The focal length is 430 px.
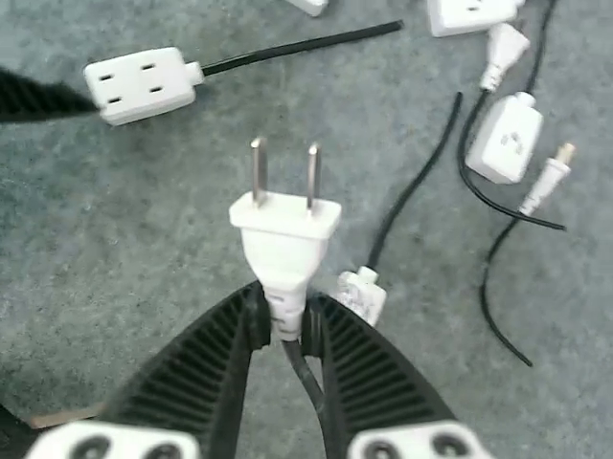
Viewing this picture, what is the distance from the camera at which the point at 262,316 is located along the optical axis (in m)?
0.120

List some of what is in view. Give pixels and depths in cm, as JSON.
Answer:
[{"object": "white two-prong plug", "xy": [284, 225], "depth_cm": 9.9}, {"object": "white two-slot outlet socket", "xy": [139, 86], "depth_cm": 22.6}]

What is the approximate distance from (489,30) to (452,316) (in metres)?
0.190

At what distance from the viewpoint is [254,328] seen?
0.382 ft

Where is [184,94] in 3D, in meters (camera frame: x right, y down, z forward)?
(-0.070, -0.072, 0.231)

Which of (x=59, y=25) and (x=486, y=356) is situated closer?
(x=59, y=25)

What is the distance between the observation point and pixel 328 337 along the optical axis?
109mm

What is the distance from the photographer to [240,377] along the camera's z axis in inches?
4.00

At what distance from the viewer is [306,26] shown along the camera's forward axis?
259mm

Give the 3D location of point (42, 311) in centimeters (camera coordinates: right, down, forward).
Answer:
(-15.5, 4.6, 24.6)

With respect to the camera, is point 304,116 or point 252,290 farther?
point 304,116

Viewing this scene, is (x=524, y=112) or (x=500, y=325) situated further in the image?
(x=500, y=325)

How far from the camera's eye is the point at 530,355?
31.0 cm

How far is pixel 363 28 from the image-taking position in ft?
0.871

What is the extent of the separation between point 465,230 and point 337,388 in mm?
224

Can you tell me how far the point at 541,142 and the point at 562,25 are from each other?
80 mm

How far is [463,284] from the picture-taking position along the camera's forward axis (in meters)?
0.294

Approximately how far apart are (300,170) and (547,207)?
17.6cm
